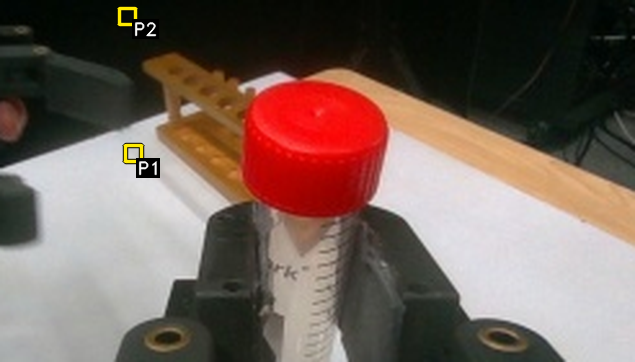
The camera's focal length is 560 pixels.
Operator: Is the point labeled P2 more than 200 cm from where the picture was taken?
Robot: No
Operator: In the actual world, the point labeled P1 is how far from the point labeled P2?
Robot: Approximately 72.8 cm
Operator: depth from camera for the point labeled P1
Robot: Approximately 55.5 cm
